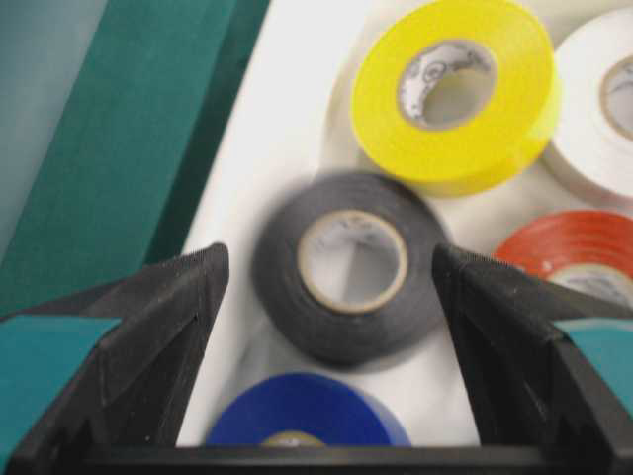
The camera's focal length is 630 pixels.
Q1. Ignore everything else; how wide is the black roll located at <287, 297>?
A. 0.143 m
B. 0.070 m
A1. B

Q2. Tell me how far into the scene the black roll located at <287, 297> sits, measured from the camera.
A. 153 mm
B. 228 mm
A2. B

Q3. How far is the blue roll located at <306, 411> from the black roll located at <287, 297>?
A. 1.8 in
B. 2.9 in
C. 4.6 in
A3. A

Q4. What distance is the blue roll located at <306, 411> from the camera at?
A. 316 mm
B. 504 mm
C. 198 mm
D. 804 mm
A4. C

